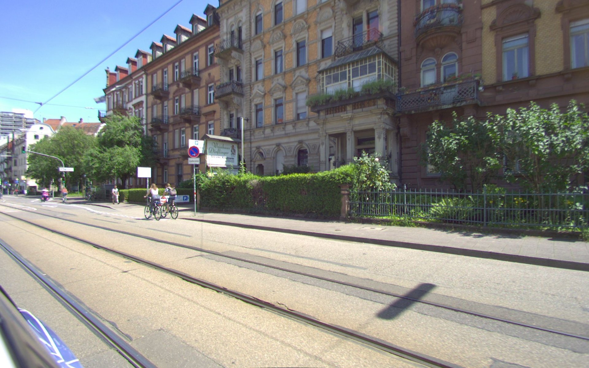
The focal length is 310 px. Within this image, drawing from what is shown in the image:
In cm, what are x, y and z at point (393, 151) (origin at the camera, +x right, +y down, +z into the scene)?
(569, -167, 1677)

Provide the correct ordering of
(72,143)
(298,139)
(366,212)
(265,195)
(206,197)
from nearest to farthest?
(366,212) < (265,195) < (206,197) < (298,139) < (72,143)

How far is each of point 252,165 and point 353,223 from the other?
1491cm

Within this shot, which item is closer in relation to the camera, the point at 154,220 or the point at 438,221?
the point at 438,221

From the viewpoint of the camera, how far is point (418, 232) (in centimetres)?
893

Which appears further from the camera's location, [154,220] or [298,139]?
[298,139]

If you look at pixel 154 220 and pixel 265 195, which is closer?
pixel 154 220

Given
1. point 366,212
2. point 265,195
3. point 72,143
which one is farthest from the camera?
point 72,143

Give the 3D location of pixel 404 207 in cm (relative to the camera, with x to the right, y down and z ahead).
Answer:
(464, 97, 1242)

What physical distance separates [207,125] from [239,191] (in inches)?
591

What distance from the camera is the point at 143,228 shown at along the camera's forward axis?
11.1 m

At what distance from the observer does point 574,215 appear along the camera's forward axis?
27.7ft

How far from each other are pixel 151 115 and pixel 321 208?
3100cm

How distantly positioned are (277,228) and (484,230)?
6.51 metres

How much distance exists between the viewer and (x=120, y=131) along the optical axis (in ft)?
104

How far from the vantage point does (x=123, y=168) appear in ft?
105

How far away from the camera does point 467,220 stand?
9.96 m

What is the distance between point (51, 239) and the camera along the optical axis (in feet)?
28.3

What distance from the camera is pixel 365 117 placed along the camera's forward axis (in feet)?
53.1

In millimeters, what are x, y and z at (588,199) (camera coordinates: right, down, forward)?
(8967, 484, 9177)

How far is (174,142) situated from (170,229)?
25.0 metres

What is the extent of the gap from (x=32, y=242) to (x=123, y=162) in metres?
23.7

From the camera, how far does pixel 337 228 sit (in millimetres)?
10232
